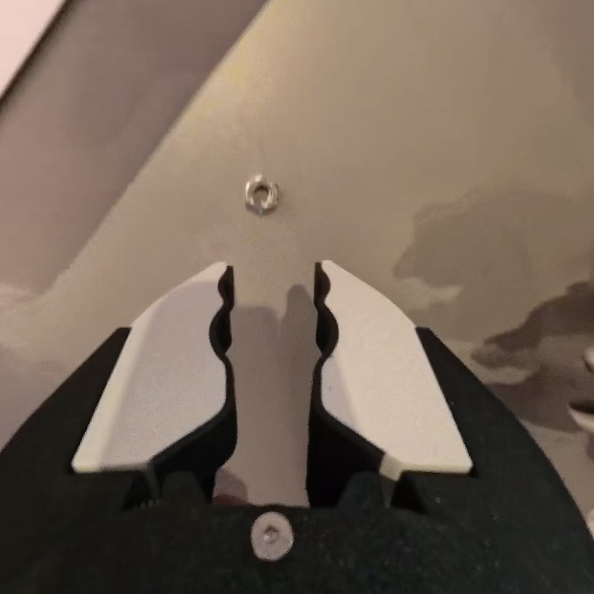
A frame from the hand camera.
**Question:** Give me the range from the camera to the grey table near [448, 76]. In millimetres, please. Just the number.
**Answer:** 189

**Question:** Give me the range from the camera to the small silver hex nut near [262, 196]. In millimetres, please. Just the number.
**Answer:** 190

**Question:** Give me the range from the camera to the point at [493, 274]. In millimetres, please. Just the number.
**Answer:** 231

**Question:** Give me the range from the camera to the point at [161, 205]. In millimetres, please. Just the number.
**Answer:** 180

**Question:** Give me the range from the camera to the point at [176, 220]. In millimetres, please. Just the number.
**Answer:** 184

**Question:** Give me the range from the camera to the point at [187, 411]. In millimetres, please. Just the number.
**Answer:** 70

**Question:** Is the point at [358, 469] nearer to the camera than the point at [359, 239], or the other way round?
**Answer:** point at [358, 469]

